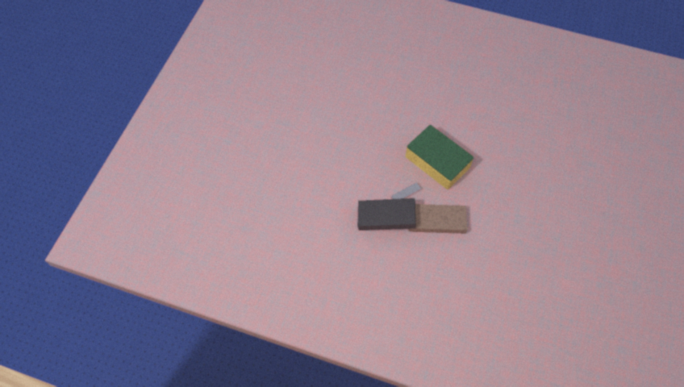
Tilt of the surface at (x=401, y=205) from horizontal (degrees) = 10
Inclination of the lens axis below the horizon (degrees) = 62
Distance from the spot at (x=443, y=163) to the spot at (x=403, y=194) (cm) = 9.7
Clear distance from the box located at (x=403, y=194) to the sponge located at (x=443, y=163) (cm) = 3.1
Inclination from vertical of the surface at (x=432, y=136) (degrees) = 90
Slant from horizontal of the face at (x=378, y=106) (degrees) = 0
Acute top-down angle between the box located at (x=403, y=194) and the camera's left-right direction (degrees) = 31
